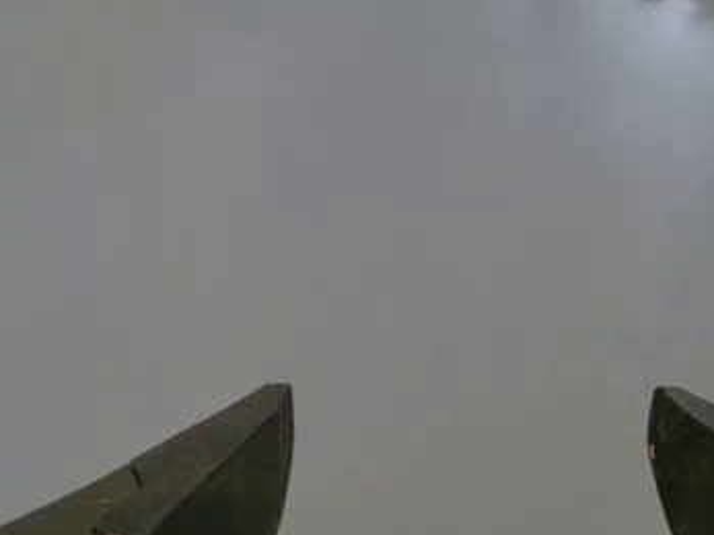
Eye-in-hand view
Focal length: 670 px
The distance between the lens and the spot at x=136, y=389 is 260 mm.
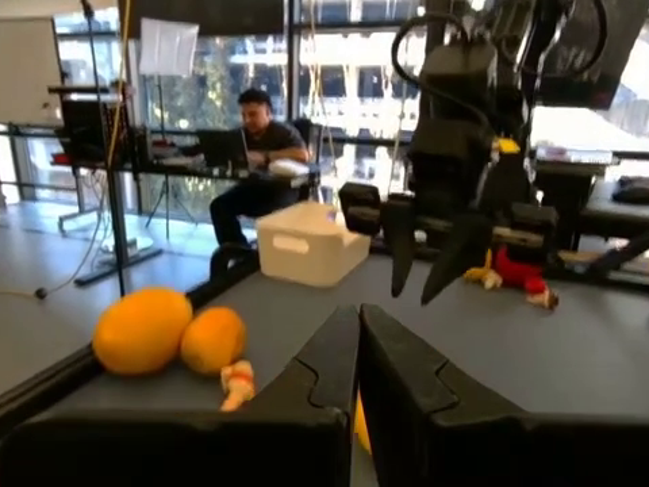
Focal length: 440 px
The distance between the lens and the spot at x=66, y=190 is 3906 mm.
